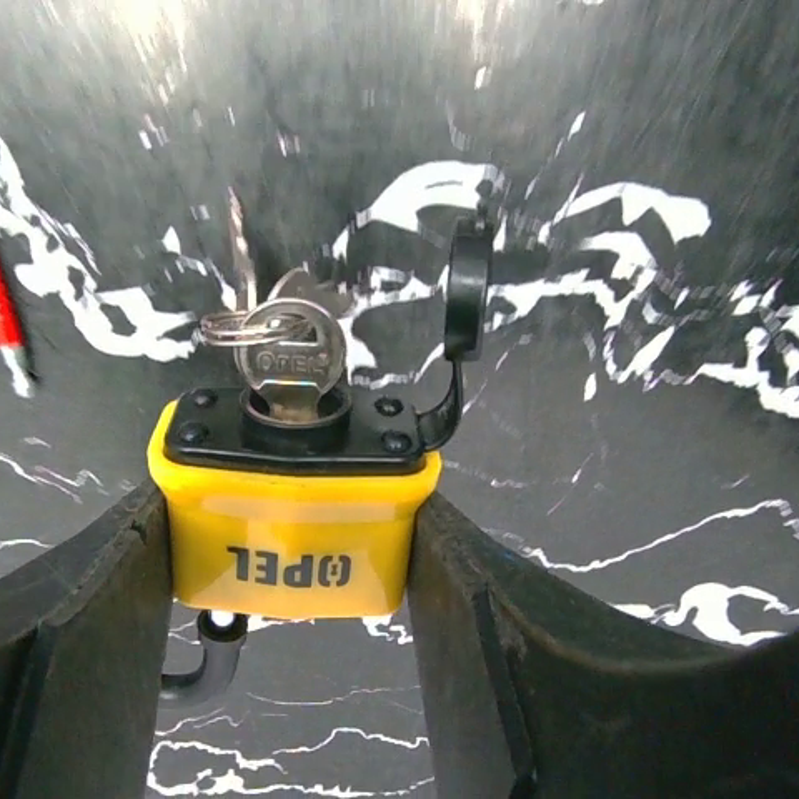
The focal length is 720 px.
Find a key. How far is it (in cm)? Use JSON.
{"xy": [292, 370], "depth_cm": 12.2}
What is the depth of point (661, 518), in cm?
19.8
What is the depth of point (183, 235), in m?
0.163
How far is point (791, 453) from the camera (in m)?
0.192
